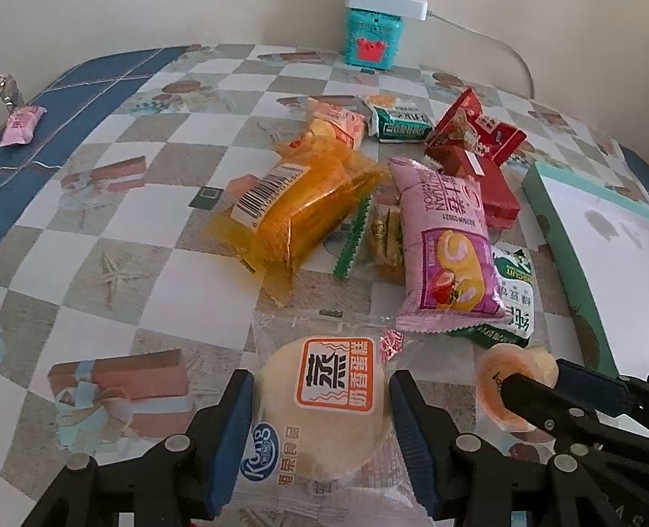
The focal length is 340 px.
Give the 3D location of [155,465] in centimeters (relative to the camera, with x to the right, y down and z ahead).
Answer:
(-3.9, 4.5, 6.1)

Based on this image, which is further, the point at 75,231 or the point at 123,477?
the point at 75,231

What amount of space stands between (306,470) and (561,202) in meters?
0.354

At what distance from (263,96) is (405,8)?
0.821ft

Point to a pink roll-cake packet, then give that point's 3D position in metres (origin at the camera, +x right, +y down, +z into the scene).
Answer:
(444, 242), at (0.060, -0.011, 0.165)

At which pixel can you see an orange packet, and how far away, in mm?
(298, 209), 191 mm

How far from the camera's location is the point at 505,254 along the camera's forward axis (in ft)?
0.678

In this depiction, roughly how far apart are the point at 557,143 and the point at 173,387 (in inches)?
21.47

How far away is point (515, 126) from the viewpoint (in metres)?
0.403

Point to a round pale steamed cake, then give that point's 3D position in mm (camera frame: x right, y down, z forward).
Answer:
[314, 444], at (-3, 58, 99)

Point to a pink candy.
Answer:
(19, 124)

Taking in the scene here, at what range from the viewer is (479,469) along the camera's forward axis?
0.062 metres

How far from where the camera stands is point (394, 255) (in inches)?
8.16

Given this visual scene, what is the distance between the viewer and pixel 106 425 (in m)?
0.140

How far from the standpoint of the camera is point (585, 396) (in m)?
0.134

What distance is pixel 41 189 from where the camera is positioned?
247 mm

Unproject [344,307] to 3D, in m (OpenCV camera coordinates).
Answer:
(0.012, 0.026, 0.202)

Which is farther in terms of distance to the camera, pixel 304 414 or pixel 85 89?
pixel 85 89

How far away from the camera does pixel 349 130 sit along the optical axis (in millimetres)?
276

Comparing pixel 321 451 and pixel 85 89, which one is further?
pixel 85 89

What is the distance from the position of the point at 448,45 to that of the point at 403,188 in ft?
1.472

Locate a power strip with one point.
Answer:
(387, 4)
